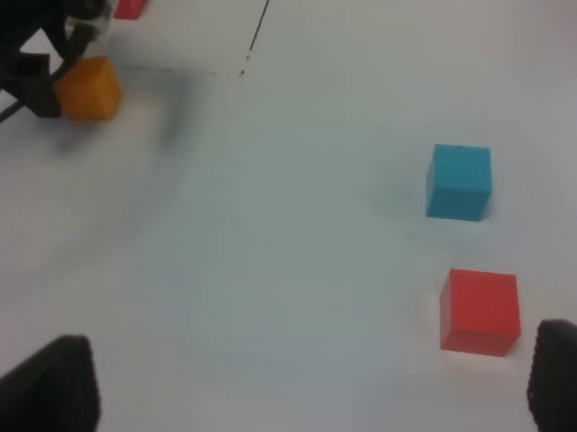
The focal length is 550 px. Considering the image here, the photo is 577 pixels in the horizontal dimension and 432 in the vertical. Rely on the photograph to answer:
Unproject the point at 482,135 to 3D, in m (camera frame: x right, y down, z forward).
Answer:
(0.163, -0.069, 0.470)

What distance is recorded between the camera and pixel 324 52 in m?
0.538

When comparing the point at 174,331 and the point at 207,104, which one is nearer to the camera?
the point at 174,331

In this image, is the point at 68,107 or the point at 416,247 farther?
the point at 68,107

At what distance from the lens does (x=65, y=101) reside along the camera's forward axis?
18.60 inches

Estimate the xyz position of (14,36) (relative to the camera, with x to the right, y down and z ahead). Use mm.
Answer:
(-180, -118, 362)

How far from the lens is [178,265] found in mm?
402

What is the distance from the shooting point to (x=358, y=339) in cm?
36.6

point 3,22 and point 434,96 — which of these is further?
point 434,96

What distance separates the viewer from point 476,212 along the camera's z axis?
0.411m

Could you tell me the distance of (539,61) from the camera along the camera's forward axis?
1.720 ft

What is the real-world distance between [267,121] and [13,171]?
215 mm

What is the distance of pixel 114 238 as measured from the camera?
417 millimetres

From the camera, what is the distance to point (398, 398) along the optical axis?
1.124ft

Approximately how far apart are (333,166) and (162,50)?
223 millimetres

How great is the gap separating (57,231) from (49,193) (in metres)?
0.040

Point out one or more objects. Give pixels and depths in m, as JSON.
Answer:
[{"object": "blue cube", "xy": [460, 183], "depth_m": 0.396}, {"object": "red cube", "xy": [480, 311], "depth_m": 0.337}]

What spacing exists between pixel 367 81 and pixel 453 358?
27.0 cm
